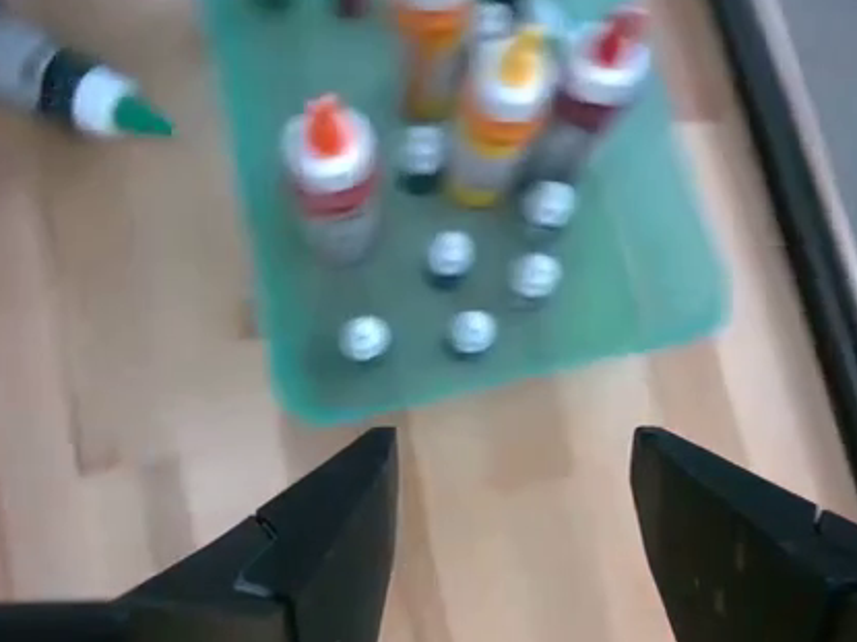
Question: Is the orange-yellow bottle at pixel (513,77) small enough across to fit a 1.4cm opening? (yes/no)
Answer: No.

Question: What is the depth value of the translucent green tray? Reply in plain English.
Answer: Looks like 34.1cm.

